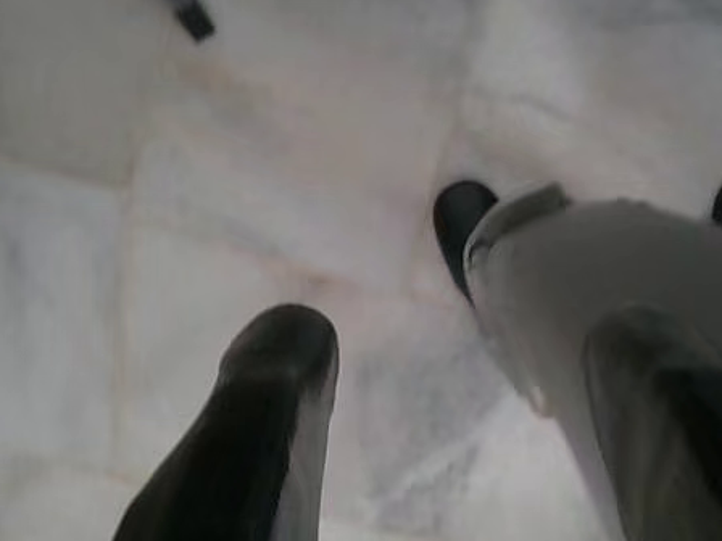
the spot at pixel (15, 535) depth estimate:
66.0 centimeters
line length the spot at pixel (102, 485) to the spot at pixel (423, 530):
31.8 centimeters
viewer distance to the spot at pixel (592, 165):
55.4 centimeters
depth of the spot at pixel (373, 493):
61.6 centimeters
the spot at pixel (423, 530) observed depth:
61.7 centimeters
